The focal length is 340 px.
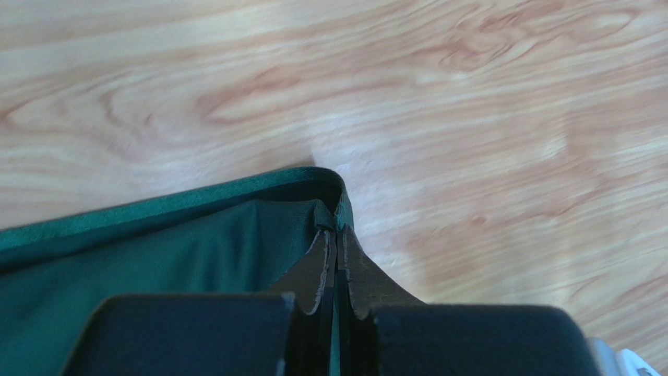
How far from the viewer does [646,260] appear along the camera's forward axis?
25.6 cm

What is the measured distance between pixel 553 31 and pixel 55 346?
12.67 inches

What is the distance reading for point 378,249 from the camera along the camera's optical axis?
0.201m

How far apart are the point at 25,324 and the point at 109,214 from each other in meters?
0.070

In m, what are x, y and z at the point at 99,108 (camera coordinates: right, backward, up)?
(-0.109, -0.153, 0.038)

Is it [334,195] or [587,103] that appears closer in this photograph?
[334,195]

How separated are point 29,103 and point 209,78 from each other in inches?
3.02

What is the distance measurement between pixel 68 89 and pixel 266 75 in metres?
0.087

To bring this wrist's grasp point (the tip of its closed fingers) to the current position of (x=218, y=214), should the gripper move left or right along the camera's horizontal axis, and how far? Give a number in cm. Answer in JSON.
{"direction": "left", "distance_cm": 6.1}

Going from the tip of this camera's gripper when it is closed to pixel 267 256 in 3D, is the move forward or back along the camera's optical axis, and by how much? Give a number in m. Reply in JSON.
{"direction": "forward", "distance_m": 0.035}

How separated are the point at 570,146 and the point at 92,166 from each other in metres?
0.273

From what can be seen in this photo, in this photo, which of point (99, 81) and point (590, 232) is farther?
point (590, 232)

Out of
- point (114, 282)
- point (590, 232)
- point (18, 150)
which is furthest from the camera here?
point (590, 232)

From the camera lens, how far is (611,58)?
8.28 inches

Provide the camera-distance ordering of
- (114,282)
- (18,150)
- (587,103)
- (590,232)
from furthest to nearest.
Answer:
(590,232) > (587,103) > (114,282) > (18,150)

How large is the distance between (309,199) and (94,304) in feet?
0.400

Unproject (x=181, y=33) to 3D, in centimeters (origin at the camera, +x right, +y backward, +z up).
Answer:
(-7.2, -15.4, 7.2)

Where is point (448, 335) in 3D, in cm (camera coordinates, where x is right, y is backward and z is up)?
(1.0, -3.1, -1.3)

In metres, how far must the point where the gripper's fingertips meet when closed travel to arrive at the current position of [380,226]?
0.055

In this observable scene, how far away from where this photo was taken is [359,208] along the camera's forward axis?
193 mm

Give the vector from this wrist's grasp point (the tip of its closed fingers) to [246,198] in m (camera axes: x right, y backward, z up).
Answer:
(-0.048, -0.028, 0.015)

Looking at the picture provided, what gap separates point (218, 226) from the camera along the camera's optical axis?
176mm

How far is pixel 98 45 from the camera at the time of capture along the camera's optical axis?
0.148 m

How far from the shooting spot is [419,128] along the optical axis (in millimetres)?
191

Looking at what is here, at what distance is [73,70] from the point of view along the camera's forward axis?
5.82 inches

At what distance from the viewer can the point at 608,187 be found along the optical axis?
0.761ft

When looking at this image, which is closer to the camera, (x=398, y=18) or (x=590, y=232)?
(x=398, y=18)
